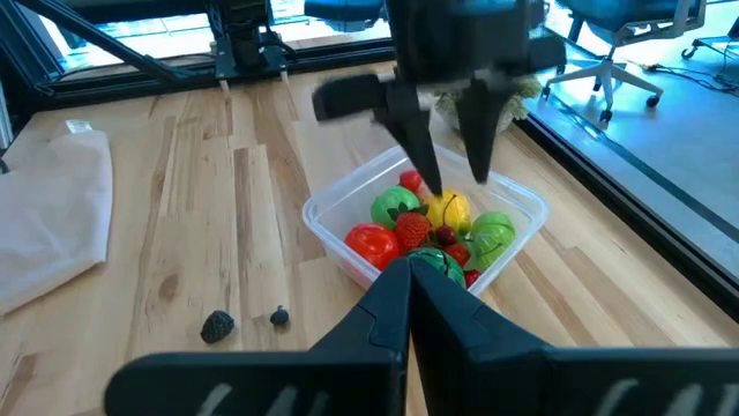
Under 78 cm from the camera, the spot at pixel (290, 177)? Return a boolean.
True
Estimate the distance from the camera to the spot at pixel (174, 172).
Approx. 49.3 cm.
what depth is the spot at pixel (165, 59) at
Approx. 75.2 cm.
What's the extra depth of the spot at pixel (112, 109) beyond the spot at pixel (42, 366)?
Approx. 32.4 cm.
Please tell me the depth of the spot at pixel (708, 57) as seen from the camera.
Approx. 301.3 cm.
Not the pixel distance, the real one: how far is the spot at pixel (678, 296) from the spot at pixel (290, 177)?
Approx. 42.6 cm.
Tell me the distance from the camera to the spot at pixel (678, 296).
Approx. 34.0 cm.
